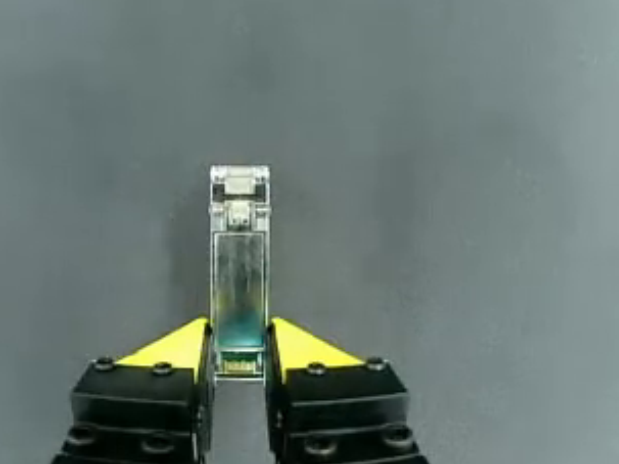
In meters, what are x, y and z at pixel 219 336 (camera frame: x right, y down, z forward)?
(-0.022, 0.027, 0.108)

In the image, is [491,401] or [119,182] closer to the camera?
[119,182]

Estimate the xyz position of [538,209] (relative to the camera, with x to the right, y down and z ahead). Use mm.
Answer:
(88, -5, 148)

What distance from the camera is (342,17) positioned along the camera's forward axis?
13.4cm

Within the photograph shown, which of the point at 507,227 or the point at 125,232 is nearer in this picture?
the point at 125,232

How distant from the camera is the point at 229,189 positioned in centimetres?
10.5

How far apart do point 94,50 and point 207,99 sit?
43mm

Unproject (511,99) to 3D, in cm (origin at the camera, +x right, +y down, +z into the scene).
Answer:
(7.8, -4.7, 14.5)

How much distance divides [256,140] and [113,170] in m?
0.047

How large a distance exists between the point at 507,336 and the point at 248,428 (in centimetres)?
9.8

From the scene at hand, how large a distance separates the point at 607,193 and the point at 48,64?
226 mm

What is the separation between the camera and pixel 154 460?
6.5 cm

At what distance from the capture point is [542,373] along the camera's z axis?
5.94 inches

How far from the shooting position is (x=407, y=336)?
5.54 inches

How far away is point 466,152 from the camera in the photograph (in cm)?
14.2

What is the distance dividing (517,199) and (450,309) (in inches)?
1.85

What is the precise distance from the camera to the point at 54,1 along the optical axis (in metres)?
0.117

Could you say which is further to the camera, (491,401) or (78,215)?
(491,401)

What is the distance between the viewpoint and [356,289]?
5.41 inches

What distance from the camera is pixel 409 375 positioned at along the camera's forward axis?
14.1 centimetres

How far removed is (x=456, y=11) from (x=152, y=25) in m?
0.112
